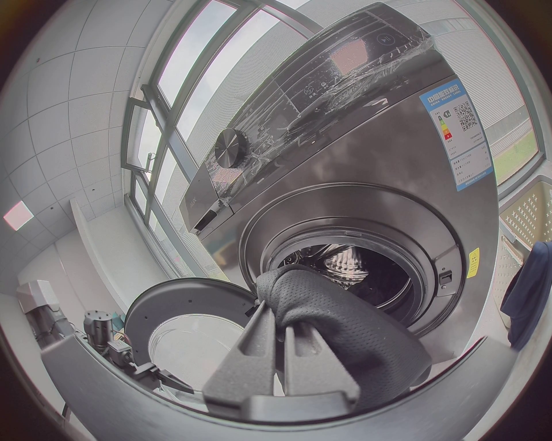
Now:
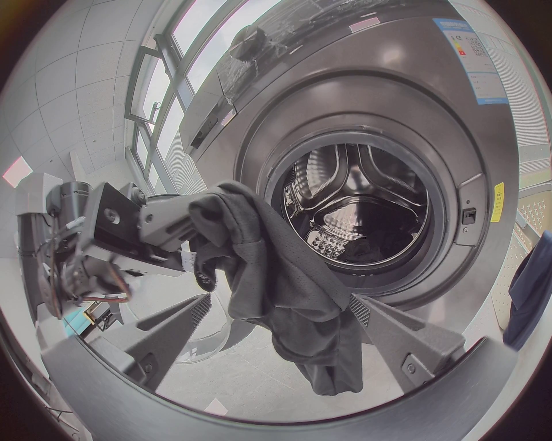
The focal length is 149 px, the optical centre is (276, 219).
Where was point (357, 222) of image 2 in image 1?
[356, 262]
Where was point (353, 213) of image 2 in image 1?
[350, 256]
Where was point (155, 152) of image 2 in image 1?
[153, 199]
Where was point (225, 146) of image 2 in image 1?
[227, 235]
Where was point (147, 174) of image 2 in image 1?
[148, 220]
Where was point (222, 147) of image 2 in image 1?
[224, 235]
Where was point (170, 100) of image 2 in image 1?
[163, 152]
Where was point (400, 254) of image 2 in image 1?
[394, 299]
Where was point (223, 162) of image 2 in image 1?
[227, 246]
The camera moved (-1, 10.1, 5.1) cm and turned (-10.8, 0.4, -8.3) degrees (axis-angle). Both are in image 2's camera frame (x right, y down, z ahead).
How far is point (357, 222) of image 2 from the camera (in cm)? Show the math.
In image 1: (356, 262)
Lens distortion: too large to triangulate
Depth ~ 49.8 cm
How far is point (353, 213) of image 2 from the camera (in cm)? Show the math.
In image 1: (350, 256)
Lens distortion: too large to triangulate
Depth ~ 49.7 cm
